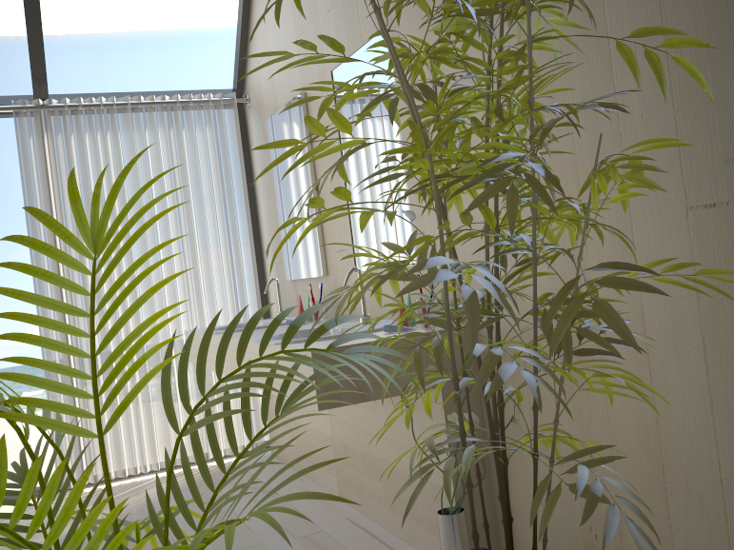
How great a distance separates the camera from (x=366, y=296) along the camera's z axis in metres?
3.51

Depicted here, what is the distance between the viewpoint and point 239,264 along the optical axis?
491 cm

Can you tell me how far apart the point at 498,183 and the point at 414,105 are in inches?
9.5

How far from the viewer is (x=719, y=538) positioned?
1728 mm

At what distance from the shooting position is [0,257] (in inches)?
554

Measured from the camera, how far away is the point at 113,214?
184 inches

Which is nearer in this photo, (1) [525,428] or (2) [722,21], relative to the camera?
(2) [722,21]

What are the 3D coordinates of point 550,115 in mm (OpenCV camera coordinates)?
(466, -404, 2107)

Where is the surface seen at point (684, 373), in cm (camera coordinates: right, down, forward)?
(67, 21, 176)

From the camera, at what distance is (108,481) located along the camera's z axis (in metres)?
1.14

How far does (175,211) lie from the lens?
15.7 ft

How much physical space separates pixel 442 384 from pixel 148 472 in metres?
3.60

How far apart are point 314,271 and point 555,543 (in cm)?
204

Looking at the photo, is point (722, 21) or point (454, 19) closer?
point (454, 19)

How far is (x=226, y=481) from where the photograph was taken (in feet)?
4.06

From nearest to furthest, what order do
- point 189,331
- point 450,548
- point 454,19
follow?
point 454,19 → point 450,548 → point 189,331

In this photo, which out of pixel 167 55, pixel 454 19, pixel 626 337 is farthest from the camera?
pixel 167 55

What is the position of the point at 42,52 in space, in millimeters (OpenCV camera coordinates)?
(-1701, -1168, 4486)

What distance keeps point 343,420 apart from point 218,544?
685 millimetres

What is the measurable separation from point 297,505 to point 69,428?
2.74 meters

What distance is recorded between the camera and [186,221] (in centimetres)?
487

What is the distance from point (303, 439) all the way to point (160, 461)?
1036mm

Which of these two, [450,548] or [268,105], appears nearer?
[450,548]
